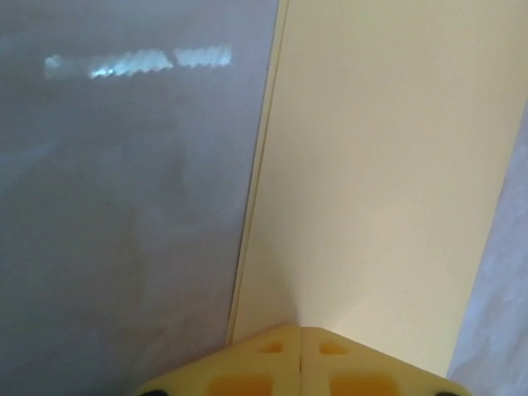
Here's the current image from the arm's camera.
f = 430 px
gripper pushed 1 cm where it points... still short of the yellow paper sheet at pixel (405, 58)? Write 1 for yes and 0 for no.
1
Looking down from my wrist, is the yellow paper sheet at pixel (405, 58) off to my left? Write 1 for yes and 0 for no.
0
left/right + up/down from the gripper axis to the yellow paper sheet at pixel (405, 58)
right by 2.2 cm / up by 5.8 cm
